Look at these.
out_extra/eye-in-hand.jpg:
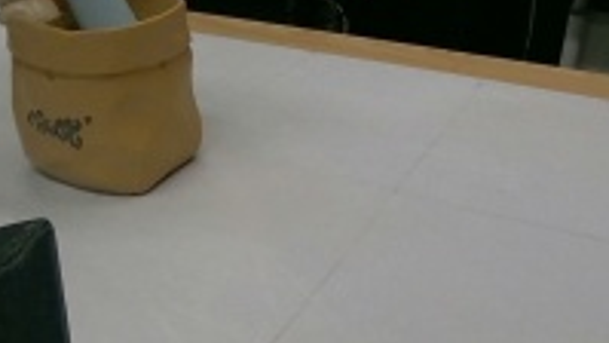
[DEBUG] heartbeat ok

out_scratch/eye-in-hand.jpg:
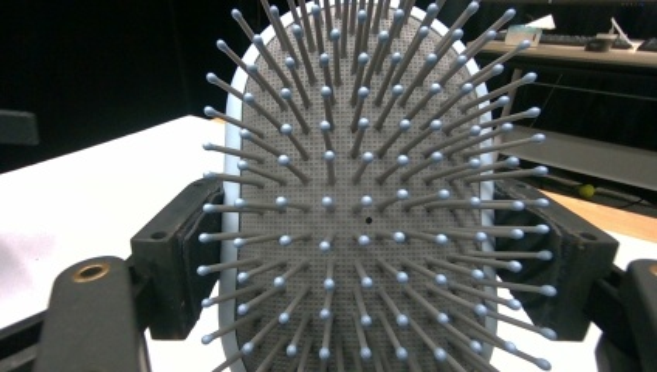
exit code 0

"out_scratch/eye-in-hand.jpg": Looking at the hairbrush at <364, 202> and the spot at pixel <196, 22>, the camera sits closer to the hairbrush at <364, 202>.
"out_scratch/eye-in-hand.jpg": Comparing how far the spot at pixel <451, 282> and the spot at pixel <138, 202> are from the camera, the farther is the spot at pixel <138, 202>.
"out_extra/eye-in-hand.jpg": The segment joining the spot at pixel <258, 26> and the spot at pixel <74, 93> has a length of 307 mm.
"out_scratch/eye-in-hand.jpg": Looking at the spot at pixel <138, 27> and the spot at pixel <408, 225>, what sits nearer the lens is the spot at pixel <408, 225>.
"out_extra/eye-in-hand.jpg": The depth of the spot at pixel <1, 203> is 303 mm.
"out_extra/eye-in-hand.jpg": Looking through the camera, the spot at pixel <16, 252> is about 80 mm away.
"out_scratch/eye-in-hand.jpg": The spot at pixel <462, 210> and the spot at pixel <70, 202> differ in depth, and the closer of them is the spot at pixel <462, 210>.
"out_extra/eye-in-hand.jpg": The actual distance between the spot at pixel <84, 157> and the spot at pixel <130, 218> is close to 34 mm.
